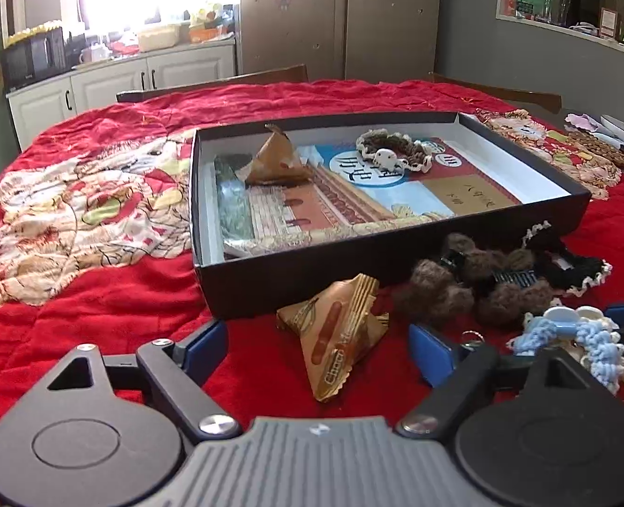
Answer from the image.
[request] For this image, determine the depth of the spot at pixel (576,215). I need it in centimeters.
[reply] 23.8
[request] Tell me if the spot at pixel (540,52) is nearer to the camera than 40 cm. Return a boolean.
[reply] False
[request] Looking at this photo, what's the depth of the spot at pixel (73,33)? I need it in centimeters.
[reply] 129.2
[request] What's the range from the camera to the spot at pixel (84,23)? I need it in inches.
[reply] 57.8
